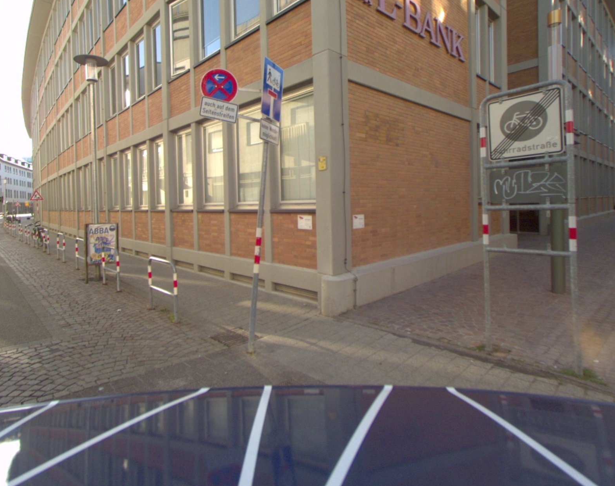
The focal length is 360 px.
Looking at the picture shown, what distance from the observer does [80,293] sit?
6882mm

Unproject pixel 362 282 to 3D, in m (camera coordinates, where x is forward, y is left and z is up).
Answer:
(5.54, -0.79, -0.57)

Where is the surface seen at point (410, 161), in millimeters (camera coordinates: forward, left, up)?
(6792, -1881, 1549)

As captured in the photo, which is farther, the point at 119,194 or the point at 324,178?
the point at 119,194

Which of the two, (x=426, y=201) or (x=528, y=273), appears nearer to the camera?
(x=426, y=201)

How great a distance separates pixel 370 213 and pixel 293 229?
4.29ft

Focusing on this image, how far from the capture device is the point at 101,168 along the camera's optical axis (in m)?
12.7

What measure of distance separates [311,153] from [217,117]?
2.08 meters

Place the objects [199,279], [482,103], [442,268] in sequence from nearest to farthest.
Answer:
[442,268]
[199,279]
[482,103]

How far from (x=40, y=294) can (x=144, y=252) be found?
10.8 feet

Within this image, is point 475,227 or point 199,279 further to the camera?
point 475,227

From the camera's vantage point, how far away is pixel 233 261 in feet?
22.6

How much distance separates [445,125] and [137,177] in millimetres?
8434

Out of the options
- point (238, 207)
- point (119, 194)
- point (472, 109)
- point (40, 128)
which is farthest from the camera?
point (40, 128)

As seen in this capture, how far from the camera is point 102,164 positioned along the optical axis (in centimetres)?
1208

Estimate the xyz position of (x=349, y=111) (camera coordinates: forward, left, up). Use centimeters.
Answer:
(532, -61, 199)

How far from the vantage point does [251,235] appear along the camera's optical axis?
6411 mm

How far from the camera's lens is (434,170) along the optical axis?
7506 mm

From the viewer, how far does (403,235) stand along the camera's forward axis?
6.73m

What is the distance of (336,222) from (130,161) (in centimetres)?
797

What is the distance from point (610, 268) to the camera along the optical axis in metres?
8.80

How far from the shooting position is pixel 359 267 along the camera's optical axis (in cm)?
574

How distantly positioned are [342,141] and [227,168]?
263 cm
